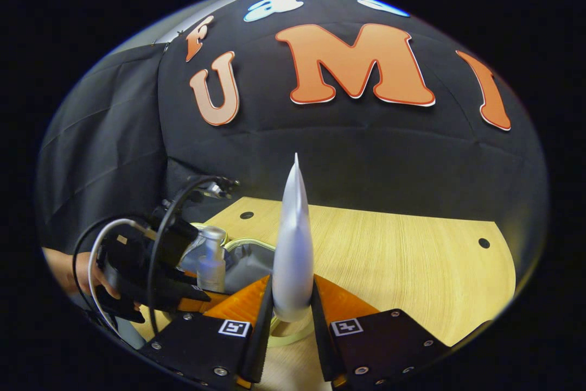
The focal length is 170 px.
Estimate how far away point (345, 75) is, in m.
0.306
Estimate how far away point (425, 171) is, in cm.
36.8
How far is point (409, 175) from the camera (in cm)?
40.3
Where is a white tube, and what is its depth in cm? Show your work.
Pixel: (292, 269)
Edges: (278, 238), (311, 238)
Span in pixels = 311 − 278 = 33 px
Actual span ≈ 2.0 cm
Depth = focal length × actual span / span in pixels = 170 × 2.0 / 33 = 10.3 cm
